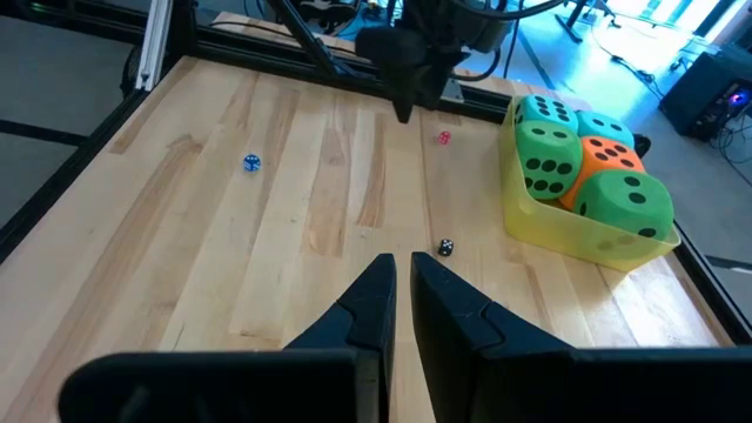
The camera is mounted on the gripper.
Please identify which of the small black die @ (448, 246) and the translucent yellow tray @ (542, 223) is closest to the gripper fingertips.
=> Looks like the small black die.
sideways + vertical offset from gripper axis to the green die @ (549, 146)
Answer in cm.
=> In the gripper frame, pointing the fingers straight at the green die @ (549, 146) calls for a shift of 20.2 centimetres right and 3.5 centimetres down.
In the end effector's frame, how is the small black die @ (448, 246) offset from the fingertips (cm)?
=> In gripper coordinates, the offset from the fingertips to the small black die @ (448, 246) is 7.0 centimetres right, 12.8 centimetres down and 28.1 centimetres forward.
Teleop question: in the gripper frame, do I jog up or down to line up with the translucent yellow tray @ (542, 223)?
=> In the gripper frame, the vertical direction toward the translucent yellow tray @ (542, 223) is down.
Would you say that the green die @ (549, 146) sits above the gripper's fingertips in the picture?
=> Yes.
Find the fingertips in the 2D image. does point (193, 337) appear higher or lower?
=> In the 2D image, point (193, 337) appears lower than the fingertips.
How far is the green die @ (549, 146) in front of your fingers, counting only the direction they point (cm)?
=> Still 36.7 centimetres.
